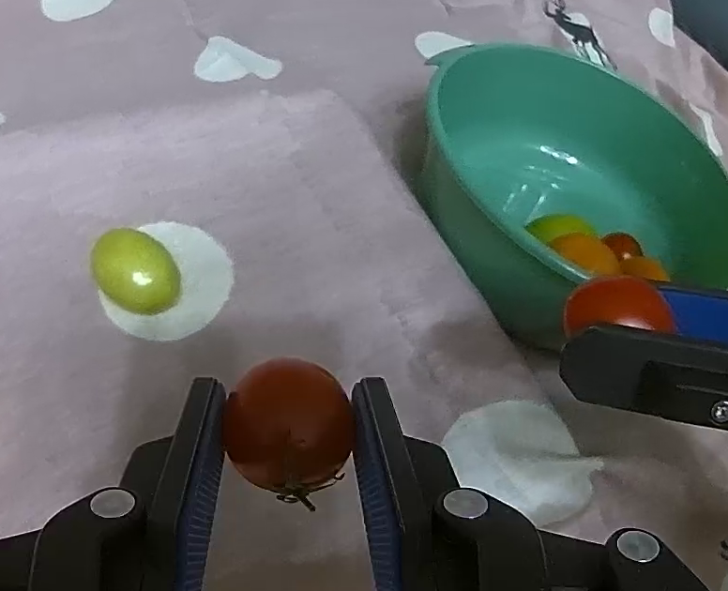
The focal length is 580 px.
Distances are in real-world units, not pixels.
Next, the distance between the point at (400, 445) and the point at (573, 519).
147mm
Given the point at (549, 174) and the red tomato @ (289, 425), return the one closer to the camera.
the red tomato @ (289, 425)
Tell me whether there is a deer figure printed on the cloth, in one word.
Yes
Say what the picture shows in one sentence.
Two grippers are each holding a red tomato over a patterned cloth, near a bowl with small colourful fruits in it.
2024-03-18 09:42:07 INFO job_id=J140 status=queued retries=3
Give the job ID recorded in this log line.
The job ID is J140.
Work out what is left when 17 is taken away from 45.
Taking 17 away from 45 leaves 28.
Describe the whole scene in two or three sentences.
A gripper holds a red tomato above a pinkish cloth with white shapes on it, and a green oval fruit lies nearby. To the right is a green bowl with a few small green, orange and red fruits inside. Another gripper at the right edge holds a second red tomato by the bowl.
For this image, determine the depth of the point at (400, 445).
98mm
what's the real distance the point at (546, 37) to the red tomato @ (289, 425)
559mm
